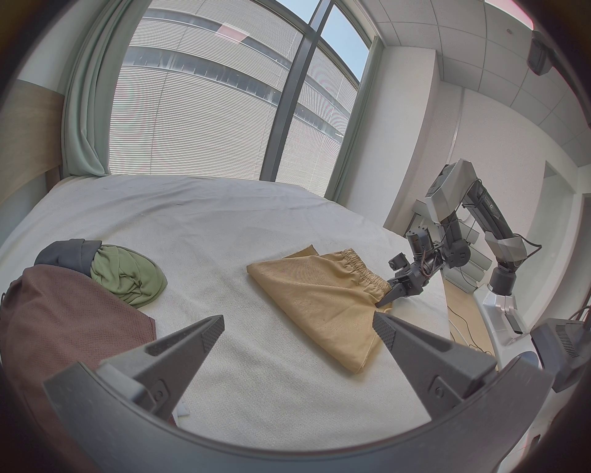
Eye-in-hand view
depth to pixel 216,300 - 22.8 centimetres
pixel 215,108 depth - 89.5 centimetres
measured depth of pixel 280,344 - 19.8 centimetres
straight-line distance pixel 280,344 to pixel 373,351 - 15.8 centimetres
